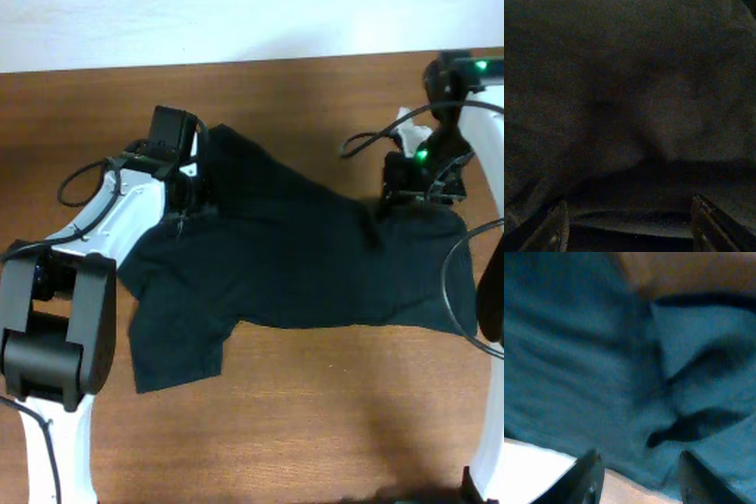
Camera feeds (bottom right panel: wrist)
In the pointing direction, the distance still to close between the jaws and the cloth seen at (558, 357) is 4.2 inches.
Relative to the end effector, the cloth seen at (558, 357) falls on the left.
